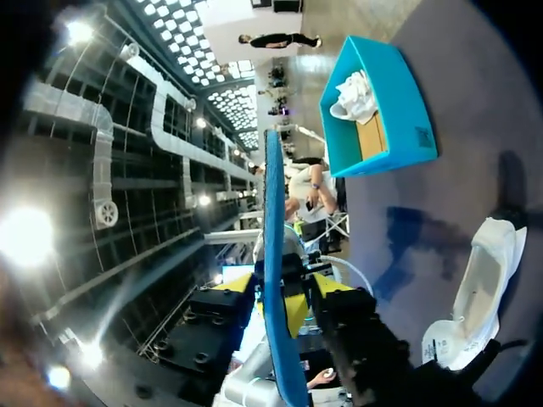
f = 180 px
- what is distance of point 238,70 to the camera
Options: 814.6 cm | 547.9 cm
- 547.9 cm
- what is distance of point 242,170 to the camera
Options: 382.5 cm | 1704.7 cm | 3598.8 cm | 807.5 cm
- 807.5 cm
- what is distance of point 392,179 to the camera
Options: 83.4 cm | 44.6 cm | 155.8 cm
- 44.6 cm
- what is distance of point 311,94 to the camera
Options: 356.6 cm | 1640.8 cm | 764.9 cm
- 356.6 cm
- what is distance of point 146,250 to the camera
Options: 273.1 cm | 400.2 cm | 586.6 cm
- 400.2 cm
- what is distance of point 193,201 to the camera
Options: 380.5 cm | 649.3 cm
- 649.3 cm
